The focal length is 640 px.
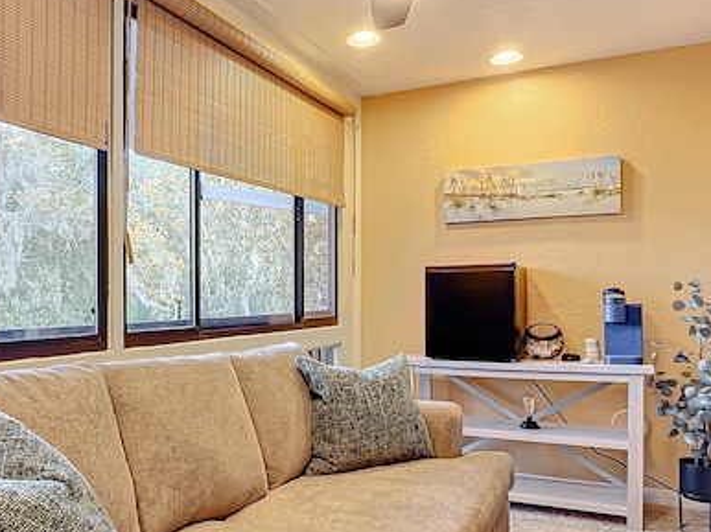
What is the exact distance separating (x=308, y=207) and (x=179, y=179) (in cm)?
126

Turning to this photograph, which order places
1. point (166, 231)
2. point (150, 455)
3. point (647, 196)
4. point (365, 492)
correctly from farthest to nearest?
point (647, 196)
point (166, 231)
point (365, 492)
point (150, 455)

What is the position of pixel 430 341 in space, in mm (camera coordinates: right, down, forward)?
(413, 439, 3773)

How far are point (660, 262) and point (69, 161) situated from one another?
3096 mm

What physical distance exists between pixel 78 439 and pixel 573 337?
10.0 feet

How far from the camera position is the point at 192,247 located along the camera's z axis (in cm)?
286

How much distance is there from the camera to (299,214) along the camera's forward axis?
3.82m

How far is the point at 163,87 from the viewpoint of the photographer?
250cm

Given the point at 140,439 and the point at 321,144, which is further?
the point at 321,144

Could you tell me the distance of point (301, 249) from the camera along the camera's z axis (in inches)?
151

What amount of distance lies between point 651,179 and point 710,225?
377mm

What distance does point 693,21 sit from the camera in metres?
3.44

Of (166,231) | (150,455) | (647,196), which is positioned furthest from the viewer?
(647,196)

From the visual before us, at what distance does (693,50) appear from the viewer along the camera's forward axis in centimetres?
375

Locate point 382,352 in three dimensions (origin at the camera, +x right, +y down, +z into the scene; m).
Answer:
(0.16, 0.58, 4.33)

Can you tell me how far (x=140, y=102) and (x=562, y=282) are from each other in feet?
8.61

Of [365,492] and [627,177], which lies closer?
[365,492]

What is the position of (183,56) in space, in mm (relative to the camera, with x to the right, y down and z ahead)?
(-716, -864, 2627)

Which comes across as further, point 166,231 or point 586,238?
point 586,238

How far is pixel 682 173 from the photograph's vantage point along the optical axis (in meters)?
3.73

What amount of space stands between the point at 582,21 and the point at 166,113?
6.86ft

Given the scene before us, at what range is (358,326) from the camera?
4348 mm

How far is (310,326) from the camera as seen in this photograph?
3.83 metres
